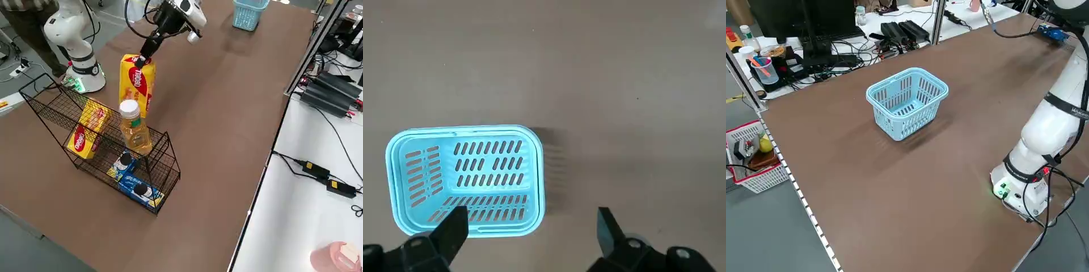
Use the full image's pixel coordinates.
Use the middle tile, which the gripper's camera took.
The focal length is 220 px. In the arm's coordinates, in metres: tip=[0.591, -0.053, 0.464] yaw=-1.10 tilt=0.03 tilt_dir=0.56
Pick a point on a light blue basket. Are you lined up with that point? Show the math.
Light blue basket: pixel (465, 131)
Where the gripper would land: (545, 142)
Error right in the picture ≈ -0.156 m
Error up in the picture ≈ 0.041 m
Picture right, in the arm's axes = (cos(yaw), sin(yaw)) = (cos(-1.10), sin(-1.10)) = (0.454, -0.891)
Picture up, in the arm's axes = (-sin(yaw), cos(yaw)) = (0.891, 0.454)
Move = error right · picture right + error up · picture up = -0.156 · (0.454, -0.891) + 0.041 · (0.891, 0.454) = (-0.034, 0.158) m
Goal = tip + move = (0.591, -0.053) + (-0.034, 0.158) = (0.557, 0.105) m
Distance to move = √((-0.034)² + 0.158²) = 0.162 m
Lined up (within 0.02 m)? 0.162 ≥ 0.02, so no
